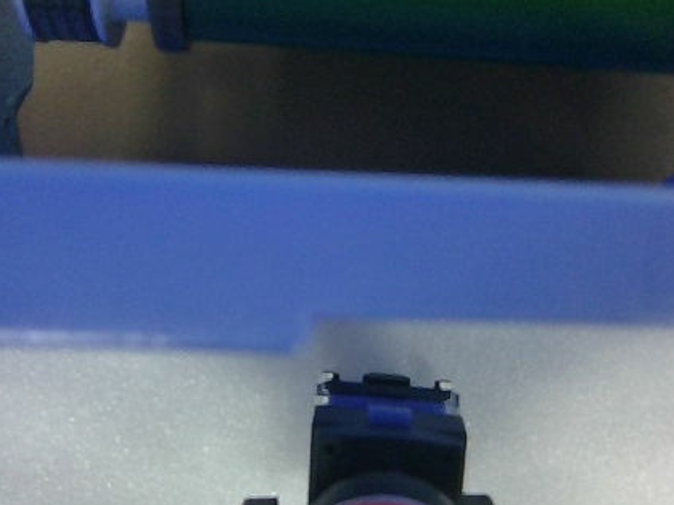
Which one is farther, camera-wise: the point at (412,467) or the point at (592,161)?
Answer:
The point at (592,161) is more distant.
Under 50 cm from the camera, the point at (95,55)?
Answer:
Yep
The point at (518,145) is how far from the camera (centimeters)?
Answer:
The point at (518,145) sits about 20.0 cm away.
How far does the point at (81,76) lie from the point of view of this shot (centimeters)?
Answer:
I'd say 19.0 cm.
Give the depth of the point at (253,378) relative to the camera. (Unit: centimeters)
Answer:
Estimated at 17.5 cm.
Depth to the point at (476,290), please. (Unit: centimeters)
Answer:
Depth: 6.1 cm.
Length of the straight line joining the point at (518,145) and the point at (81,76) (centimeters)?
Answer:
Around 11.5 cm, point to point.
